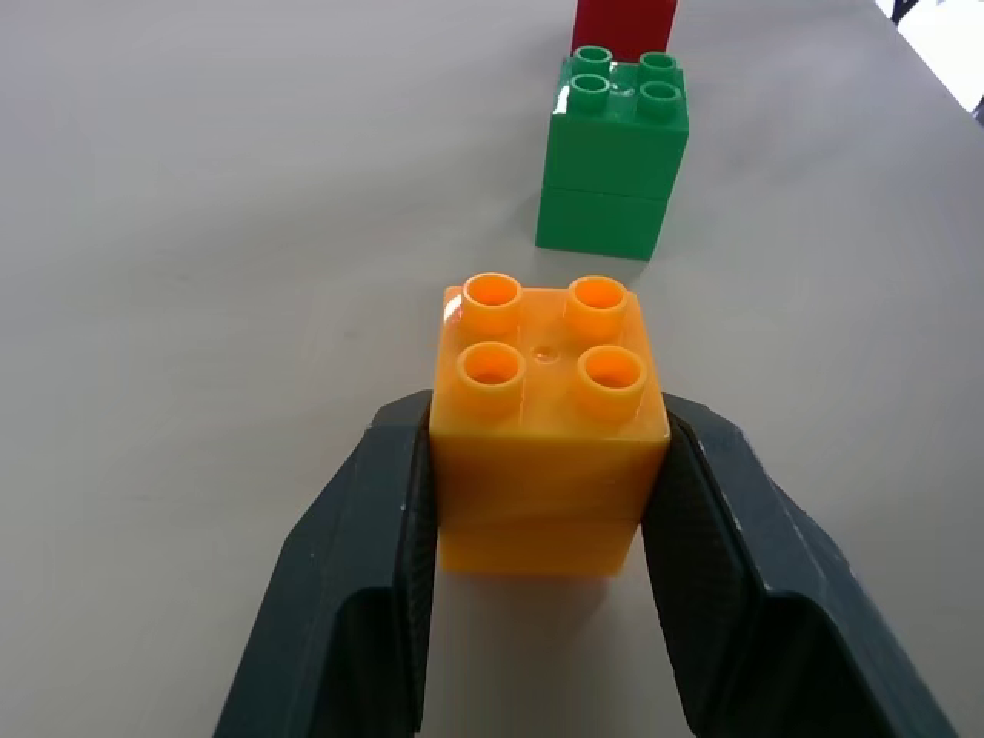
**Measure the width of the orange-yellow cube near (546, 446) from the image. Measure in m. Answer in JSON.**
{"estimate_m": 0.030}

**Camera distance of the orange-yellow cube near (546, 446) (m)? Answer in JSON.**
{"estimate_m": 0.077}

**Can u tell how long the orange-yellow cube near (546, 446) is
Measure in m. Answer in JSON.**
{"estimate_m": 0.045}

